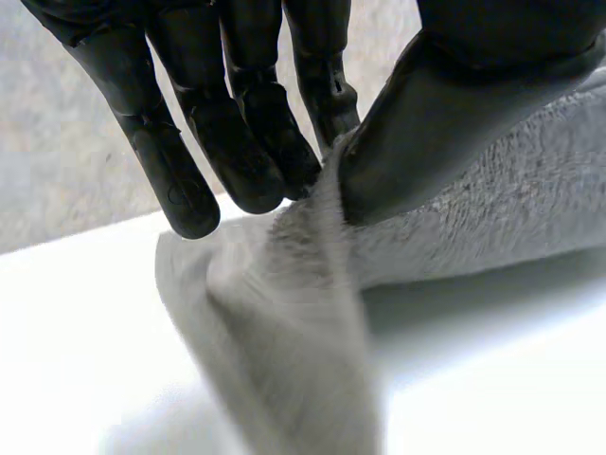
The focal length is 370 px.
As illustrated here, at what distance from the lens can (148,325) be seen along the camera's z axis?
0.278 meters

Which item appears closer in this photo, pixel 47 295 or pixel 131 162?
pixel 47 295

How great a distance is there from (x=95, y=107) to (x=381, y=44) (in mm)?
521

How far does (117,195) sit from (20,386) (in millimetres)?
378

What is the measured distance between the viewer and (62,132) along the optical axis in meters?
0.513

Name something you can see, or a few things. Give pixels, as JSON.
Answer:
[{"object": "towel", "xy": [312, 284]}]

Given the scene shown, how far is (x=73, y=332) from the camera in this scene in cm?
28.7

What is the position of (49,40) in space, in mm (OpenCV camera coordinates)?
(-332, -249, 481)

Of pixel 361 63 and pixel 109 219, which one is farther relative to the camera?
pixel 361 63

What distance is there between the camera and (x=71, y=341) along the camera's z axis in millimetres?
275

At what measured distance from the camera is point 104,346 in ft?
0.862

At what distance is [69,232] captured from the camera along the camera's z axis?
0.549 m

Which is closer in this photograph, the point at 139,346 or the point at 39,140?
the point at 139,346

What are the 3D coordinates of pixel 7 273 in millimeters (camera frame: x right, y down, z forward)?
(-353, 51, 437)

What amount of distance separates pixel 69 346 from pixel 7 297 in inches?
6.41

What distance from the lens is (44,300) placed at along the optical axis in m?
0.349

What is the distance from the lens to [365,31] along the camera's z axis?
2.278 feet

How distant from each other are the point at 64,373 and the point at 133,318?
60mm
